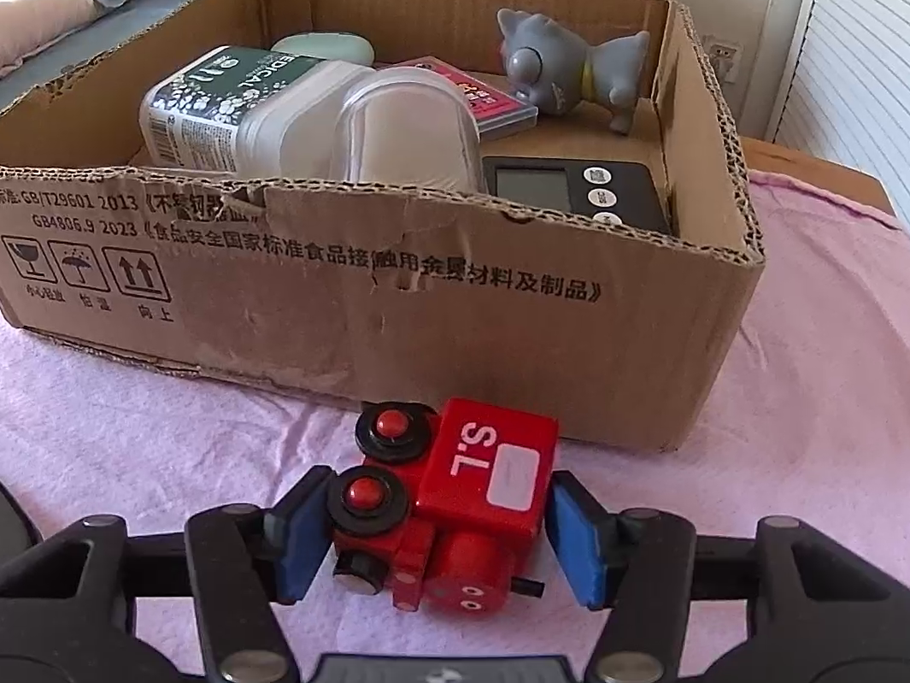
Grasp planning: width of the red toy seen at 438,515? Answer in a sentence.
Side to side, the width of the red toy seen at 438,515 is about 4 centimeters.
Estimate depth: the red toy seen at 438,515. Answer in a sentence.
Measured from the camera, the red toy seen at 438,515 is 13 centimeters away.
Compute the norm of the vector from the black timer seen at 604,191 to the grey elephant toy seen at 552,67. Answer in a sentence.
The grey elephant toy seen at 552,67 lies at a distance from the black timer seen at 604,191 of about 8 centimeters.
